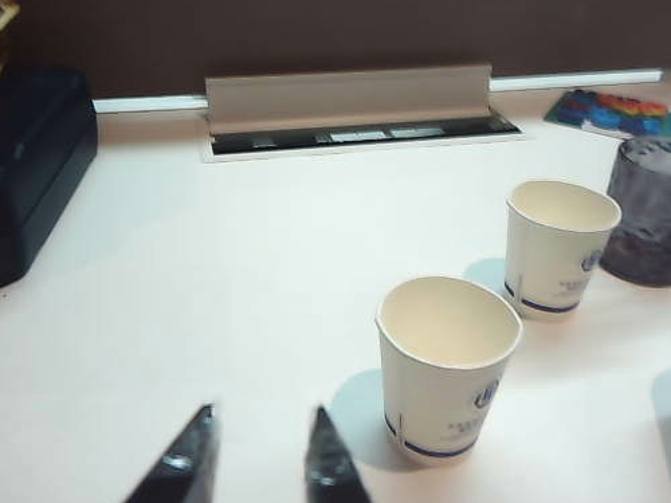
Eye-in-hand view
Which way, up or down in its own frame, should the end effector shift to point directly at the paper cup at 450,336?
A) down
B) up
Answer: A
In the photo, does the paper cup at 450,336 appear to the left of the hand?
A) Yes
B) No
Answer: B
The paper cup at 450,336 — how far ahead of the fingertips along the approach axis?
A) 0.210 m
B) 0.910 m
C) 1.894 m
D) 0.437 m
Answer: A
